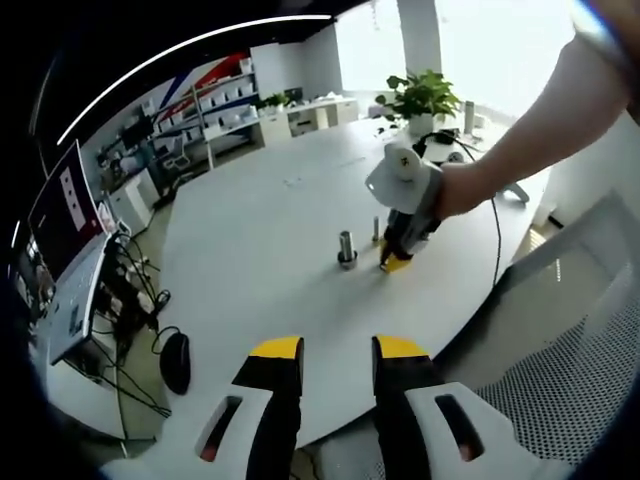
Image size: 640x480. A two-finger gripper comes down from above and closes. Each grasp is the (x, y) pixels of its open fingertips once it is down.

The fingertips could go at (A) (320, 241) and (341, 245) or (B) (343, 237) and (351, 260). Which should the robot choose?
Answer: B

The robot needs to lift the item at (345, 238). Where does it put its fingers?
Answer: [[335, 247], [358, 251]]

